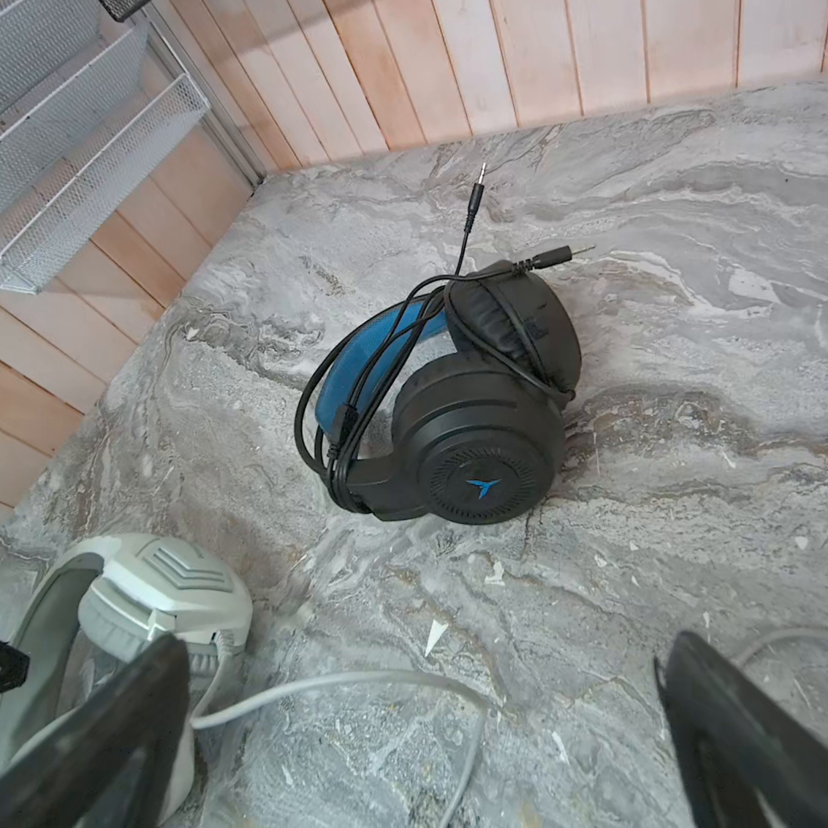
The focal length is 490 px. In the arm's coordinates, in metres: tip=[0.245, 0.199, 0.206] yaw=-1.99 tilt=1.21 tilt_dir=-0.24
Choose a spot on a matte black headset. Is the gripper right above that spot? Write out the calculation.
Matte black headset: pixel (469, 467)
Spot straight below the gripper: (596, 755)
Error right in the image ≈ -0.027 m
Error up in the image ≈ 0.112 m
Image right, in the arm's axes = (cos(yaw), sin(yaw)) = (cos(-1.99), sin(-1.99)) = (-0.407, -0.913)
Image up, in the arm's axes = (-sin(yaw), cos(yaw)) = (0.913, -0.407)
Move = error right × image right + error up × image up = -0.027 × (-0.407, -0.913) + 0.112 × (0.913, -0.407) = (0.113, -0.021) m
New position = tip + move = (0.245, 0.199) + (0.113, -0.021) = (0.358, 0.178) m
Distance to move = √(0.113² + (-0.021)²) = 0.115 m
Lined up (within 0.02 m)? 0.115 ≥ 0.02, so no
